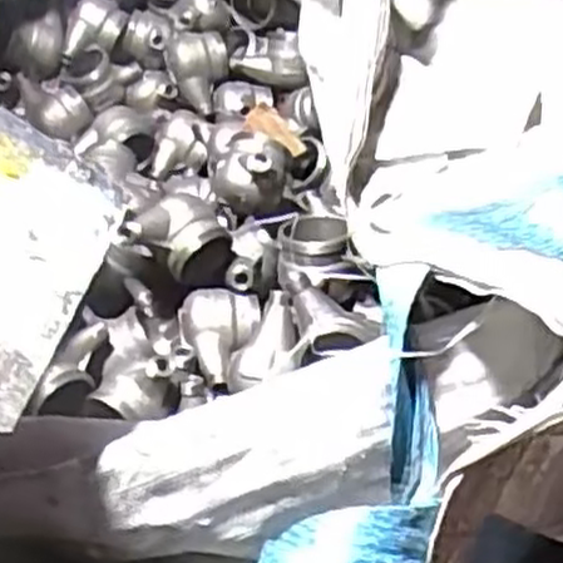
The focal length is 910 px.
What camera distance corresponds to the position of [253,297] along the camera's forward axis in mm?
959

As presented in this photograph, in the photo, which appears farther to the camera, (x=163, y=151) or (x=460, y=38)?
(x=163, y=151)

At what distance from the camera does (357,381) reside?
632 millimetres

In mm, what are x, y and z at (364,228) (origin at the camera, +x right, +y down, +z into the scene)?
(72, -46, 791)

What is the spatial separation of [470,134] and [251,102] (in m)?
0.478

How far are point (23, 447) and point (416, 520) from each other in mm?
244

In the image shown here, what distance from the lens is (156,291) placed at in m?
0.999

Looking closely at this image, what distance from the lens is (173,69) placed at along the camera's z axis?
129.6 centimetres

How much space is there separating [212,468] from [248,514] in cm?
4.3

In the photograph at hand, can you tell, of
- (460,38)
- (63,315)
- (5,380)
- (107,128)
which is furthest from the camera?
(107,128)

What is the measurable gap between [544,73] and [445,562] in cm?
56.3

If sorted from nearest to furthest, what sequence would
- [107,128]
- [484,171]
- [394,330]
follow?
[394,330] → [484,171] → [107,128]

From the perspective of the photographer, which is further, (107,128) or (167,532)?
(107,128)

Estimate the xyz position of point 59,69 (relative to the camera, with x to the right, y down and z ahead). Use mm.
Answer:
(-312, -298, 1270)

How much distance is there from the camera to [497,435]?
56.1cm

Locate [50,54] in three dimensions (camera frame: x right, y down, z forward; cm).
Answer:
(-32.7, -32.2, 128.1)

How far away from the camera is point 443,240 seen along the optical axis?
0.690 meters

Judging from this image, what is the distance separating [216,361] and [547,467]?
39.9 cm

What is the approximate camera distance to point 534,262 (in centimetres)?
68.4

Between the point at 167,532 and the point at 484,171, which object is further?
the point at 484,171

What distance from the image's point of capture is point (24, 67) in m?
1.286

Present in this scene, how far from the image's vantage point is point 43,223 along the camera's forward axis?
559 millimetres

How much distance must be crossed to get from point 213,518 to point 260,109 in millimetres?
764
